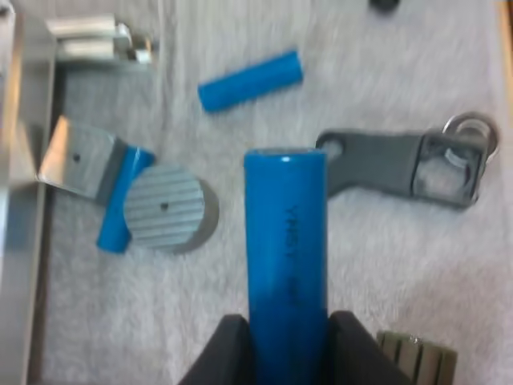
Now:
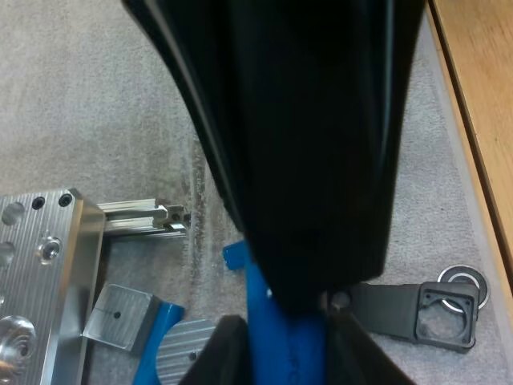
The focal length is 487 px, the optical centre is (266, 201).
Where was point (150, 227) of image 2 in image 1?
[110, 56]
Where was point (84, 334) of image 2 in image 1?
[40, 177]
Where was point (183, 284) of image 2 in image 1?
[152, 127]
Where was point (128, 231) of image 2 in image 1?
[85, 61]
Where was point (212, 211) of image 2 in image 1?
[185, 38]
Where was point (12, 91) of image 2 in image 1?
out of view
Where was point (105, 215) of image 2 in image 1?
[56, 39]
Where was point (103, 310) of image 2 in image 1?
[60, 152]
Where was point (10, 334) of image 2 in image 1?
out of view
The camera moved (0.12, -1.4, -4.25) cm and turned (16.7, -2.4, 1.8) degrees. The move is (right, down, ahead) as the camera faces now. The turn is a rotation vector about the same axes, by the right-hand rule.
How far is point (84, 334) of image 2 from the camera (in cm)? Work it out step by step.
Match in image 1: (40, 177)
Lens distortion: small
Corrected for the turn = (40, 177) rotated by (-16.7, 2.4, -1.8) degrees = (60, 327)
Shift in x = 60 − 84 = -24 px
Pixels from centre = 60 − 266 = -206 px
Depth = (focal length × move right − pixels from centre × move ahead) / shift = (487 × 0.12 − (-206) × (-4.25)) / (-24) = (58.44 − 875.5) / (-24) = -817.06 / (-24) = 34.0 cm
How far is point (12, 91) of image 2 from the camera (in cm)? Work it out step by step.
Match in image 1: out of view, so can't triangulate
Depth by eye ≈ 49.7 cm
